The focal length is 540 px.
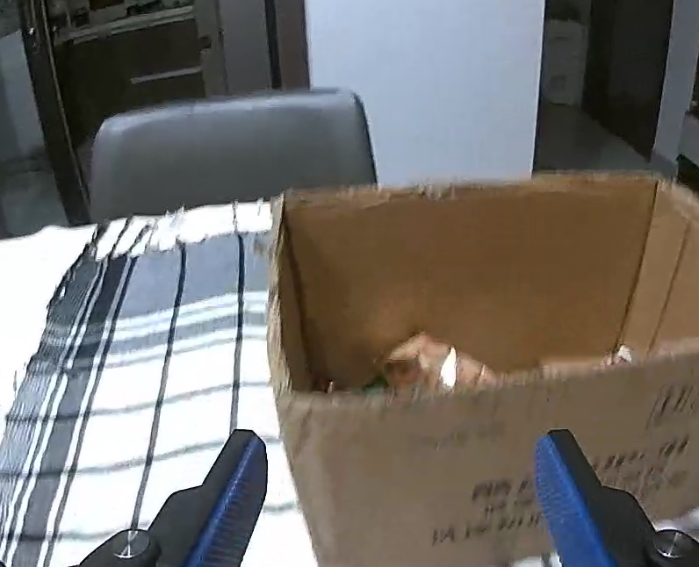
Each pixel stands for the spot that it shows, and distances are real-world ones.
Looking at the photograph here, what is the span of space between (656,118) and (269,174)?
8.347 ft

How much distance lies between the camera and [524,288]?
0.32 metres

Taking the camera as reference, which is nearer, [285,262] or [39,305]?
[285,262]

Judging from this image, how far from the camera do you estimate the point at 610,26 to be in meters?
2.70

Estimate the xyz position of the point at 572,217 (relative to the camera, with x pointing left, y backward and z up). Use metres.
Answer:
(-0.130, -0.297, 0.040)

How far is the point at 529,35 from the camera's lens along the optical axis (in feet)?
4.02

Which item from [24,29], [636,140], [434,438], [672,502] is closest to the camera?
[434,438]

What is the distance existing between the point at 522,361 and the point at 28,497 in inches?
14.15

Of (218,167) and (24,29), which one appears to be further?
(24,29)

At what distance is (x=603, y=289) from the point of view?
0.33 m

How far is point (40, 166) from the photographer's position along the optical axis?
4.832 feet

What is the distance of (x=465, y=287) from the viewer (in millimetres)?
318

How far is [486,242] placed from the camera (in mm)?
301

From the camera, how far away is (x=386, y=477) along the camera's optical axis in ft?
0.60

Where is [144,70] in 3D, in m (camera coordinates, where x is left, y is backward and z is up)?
(1.288, -2.998, 1.313)

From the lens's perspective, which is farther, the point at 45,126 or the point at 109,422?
the point at 45,126

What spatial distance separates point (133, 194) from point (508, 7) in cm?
102.8

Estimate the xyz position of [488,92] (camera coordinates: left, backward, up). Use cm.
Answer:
(-35.4, -131.4, 50.1)

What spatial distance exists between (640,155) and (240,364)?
9.361 feet

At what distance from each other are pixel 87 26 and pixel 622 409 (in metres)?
3.79

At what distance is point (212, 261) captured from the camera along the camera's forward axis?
1.743 feet

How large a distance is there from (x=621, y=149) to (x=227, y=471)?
10.048ft

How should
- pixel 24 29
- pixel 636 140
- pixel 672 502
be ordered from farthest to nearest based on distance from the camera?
pixel 636 140, pixel 24 29, pixel 672 502
